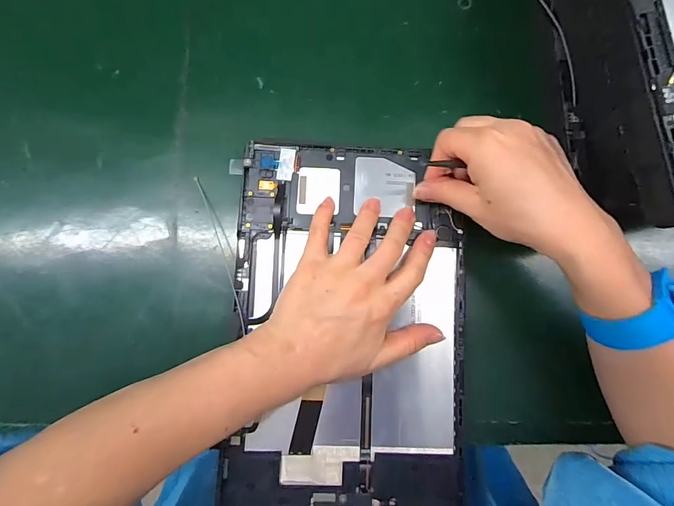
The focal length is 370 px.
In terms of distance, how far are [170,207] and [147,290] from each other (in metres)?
0.058

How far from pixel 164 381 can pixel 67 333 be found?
4.37 inches

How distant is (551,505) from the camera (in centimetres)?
19.6

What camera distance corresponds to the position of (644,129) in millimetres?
175

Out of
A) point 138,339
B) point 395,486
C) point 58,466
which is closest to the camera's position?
point 58,466

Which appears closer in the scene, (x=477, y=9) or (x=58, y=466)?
(x=58, y=466)

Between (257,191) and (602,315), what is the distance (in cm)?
21.3

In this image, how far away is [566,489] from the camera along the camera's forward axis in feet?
0.646

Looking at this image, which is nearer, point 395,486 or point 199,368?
point 199,368

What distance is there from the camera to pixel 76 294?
261 millimetres

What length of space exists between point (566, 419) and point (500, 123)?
201 mm

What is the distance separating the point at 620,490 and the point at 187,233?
0.936ft

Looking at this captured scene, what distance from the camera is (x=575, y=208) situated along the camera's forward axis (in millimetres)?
177

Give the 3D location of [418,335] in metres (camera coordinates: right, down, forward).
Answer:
(0.051, 0.050, 0.227)

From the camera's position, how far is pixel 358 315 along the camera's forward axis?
8.22 inches

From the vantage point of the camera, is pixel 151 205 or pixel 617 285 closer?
pixel 617 285

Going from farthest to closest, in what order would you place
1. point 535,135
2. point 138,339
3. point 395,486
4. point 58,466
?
point 138,339, point 395,486, point 535,135, point 58,466

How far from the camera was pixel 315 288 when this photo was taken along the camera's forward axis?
0.695ft

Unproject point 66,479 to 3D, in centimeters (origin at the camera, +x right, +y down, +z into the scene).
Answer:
(-11.5, 9.6, 16.8)

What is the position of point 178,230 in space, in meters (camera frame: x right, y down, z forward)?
(-0.109, -0.016, 0.261)

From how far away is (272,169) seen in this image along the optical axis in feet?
0.816

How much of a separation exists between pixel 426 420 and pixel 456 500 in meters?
0.076

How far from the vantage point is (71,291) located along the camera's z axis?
26.0 centimetres
